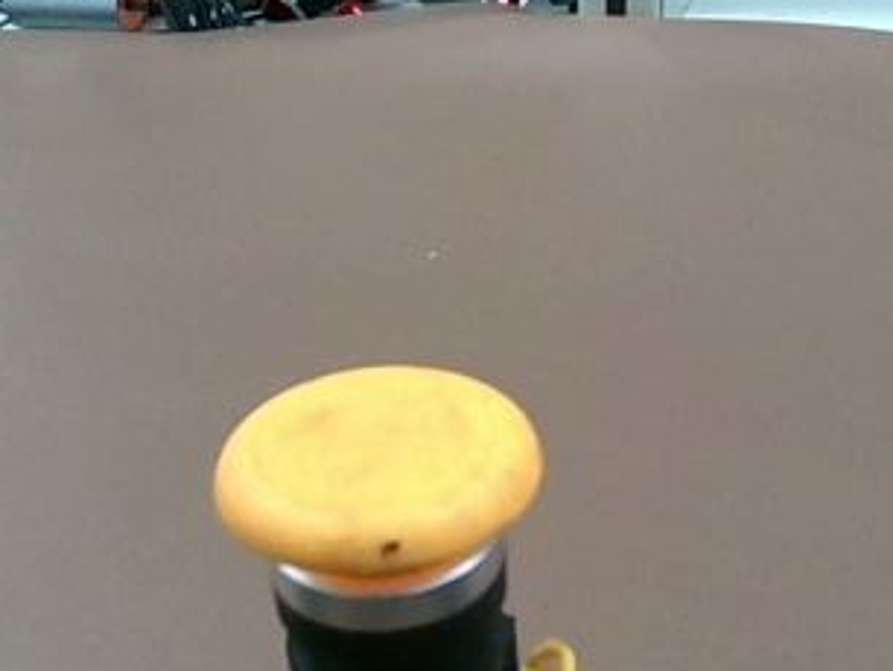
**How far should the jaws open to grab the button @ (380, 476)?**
~3.8cm

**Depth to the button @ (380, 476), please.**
~12.7cm

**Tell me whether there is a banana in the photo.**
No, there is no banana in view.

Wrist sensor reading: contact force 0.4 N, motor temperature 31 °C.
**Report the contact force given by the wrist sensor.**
The contact force is 0.4 N.

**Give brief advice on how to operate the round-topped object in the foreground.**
Press straight down on the top

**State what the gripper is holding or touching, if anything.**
No gripper fingers are in view, and nothing can be seen being held or touched.

